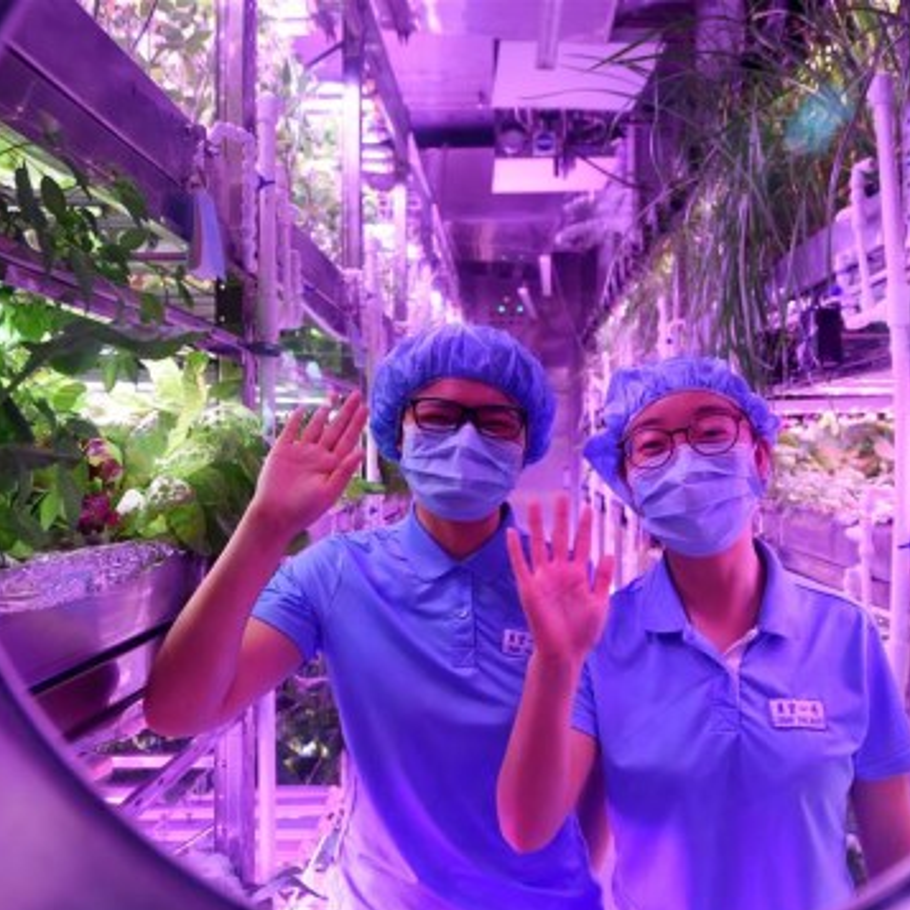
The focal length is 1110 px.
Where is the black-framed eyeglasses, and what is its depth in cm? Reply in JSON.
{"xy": [697, 434], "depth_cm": 130.5}
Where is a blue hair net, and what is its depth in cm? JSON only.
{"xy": [661, 386], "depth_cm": 132.4}
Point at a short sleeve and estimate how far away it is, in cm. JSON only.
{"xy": [883, 717], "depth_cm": 119.4}
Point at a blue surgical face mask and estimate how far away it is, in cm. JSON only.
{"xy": [699, 500], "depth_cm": 125.1}
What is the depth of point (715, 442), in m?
1.31
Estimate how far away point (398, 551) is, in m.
1.32
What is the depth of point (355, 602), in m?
1.27
